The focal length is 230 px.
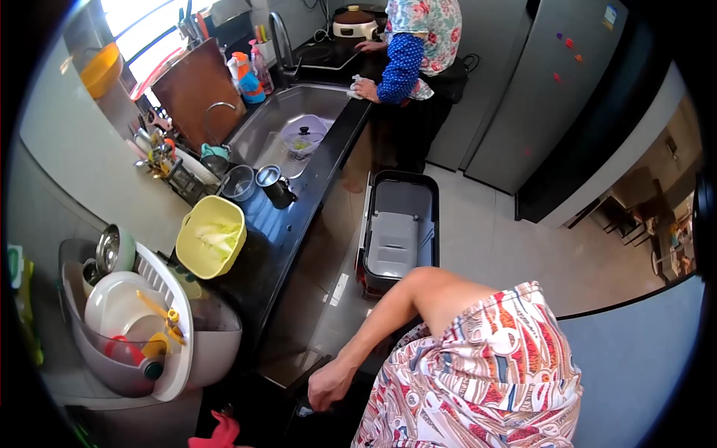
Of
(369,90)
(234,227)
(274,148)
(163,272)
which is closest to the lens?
(163,272)

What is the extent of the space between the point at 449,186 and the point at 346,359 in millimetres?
1513

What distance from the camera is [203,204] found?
1.802ft

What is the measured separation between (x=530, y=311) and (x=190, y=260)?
71.8 cm

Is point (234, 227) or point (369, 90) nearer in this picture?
point (234, 227)

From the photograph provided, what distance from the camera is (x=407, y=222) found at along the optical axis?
0.886 m

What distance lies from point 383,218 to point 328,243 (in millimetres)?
497

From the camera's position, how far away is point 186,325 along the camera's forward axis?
10.30 inches

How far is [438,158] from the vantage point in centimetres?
159.0

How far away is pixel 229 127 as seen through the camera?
75.0 cm

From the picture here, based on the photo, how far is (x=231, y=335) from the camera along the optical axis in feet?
1.294

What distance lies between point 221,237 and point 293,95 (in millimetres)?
791

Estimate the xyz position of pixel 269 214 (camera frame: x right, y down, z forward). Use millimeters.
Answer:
(-643, -69, 1555)

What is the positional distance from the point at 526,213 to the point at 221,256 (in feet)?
6.141

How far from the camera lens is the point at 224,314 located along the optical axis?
46.8 cm

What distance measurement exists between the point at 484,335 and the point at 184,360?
16.00 inches

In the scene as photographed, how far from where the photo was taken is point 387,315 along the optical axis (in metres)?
0.345

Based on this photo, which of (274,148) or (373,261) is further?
(274,148)

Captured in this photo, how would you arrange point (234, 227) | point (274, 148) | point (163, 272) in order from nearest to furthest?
point (163, 272) < point (234, 227) < point (274, 148)

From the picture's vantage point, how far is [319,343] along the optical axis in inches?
46.61

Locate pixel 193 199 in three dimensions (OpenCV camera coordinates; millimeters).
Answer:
(-493, -73, 548)

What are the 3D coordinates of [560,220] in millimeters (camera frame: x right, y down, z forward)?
(1656, -23, 1352)
